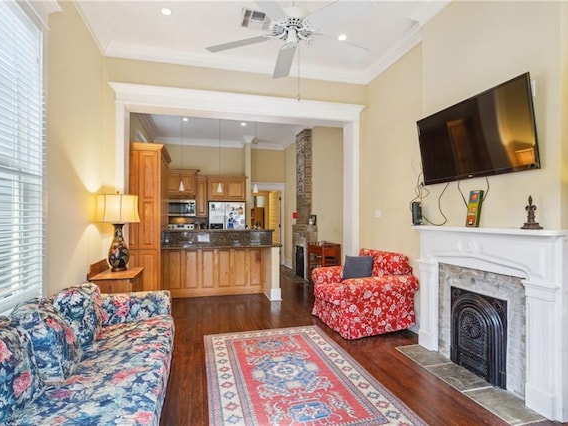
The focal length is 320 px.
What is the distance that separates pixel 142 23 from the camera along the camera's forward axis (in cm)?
337

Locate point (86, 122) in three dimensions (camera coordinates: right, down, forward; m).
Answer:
(-2.04, -0.93, 3.19)

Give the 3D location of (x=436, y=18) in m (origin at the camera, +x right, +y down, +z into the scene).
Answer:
(1.54, -1.96, 3.23)

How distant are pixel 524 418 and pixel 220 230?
4.17 m

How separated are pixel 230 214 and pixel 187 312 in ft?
13.0

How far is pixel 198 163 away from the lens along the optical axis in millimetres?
8327

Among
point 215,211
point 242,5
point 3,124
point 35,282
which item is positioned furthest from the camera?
point 215,211

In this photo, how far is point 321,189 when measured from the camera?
6608 mm

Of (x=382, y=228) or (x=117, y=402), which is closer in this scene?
(x=117, y=402)

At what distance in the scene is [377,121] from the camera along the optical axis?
443cm

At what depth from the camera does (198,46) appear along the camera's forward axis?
3.85 m

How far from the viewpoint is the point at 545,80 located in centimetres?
226

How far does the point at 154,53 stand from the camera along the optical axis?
3.90 metres

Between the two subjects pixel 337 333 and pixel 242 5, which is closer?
pixel 242 5

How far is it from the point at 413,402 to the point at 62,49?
3.94 m

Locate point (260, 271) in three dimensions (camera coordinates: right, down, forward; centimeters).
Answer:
(-42, 104, 559)

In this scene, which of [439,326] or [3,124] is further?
[439,326]

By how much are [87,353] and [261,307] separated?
112 inches

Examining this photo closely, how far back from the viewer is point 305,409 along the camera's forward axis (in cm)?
220

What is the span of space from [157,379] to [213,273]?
3.66m

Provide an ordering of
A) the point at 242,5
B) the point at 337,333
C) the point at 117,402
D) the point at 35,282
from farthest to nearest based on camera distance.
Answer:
the point at 337,333 > the point at 242,5 > the point at 35,282 > the point at 117,402

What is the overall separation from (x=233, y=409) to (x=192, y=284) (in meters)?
3.29

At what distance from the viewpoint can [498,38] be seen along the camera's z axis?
2.61 m
